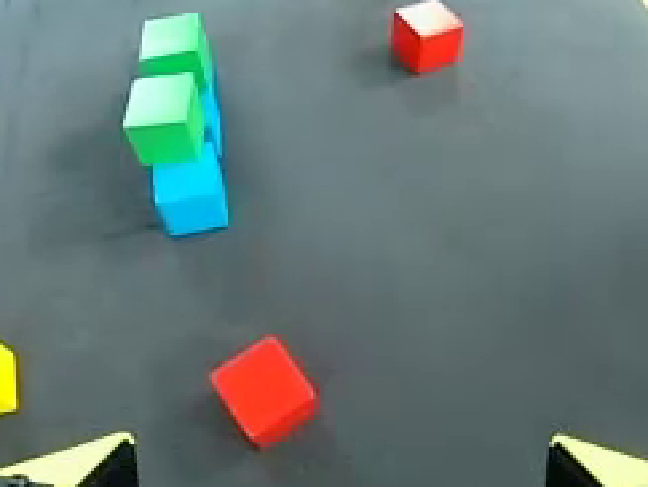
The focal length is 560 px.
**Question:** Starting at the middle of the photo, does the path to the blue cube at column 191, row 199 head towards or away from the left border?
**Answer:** towards

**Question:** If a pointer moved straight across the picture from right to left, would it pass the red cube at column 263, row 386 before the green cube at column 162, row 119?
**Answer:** yes

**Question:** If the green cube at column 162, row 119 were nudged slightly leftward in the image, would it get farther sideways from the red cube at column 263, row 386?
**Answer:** yes

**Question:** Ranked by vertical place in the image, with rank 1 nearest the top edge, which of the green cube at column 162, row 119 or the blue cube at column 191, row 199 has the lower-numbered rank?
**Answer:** the green cube

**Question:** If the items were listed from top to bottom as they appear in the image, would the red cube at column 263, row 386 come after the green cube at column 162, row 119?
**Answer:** yes

